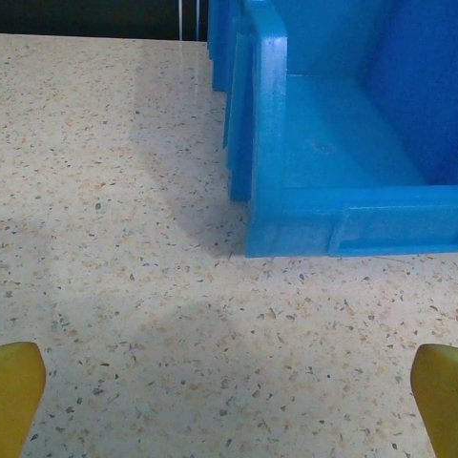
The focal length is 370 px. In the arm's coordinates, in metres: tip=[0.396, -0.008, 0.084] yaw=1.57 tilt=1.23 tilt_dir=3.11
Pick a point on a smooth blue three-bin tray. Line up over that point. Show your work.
Smooth blue three-bin tray: at (376, 123)
Going straight down, the gripper lands at: (210, 440)
Error right in the picture ≈ 0.129 m
Error up in the picture ≈ 0.233 m
Picture right, in the arm's axes = (cos(yaw), sin(yaw)) = (cos(1.57), sin(1.57)) = (0.001, 1.000)
Picture up, in the arm's axes = (-sin(yaw), cos(yaw)) = (-1.000, 0.001)
Move = error right × picture right + error up × picture up = 0.129 × (0.001, 1.000) + 0.233 × (-1.000, 0.001) = (-0.233, 0.129) m
New position = tip + move = (0.396, -0.008) + (-0.233, 0.129) = (0.163, 0.121) m
Distance to move = √((-0.233)² + 0.129²) = 0.266 m
Lined up before the move (within 0.02 m)? 0.266 ≥ 0.02, so no
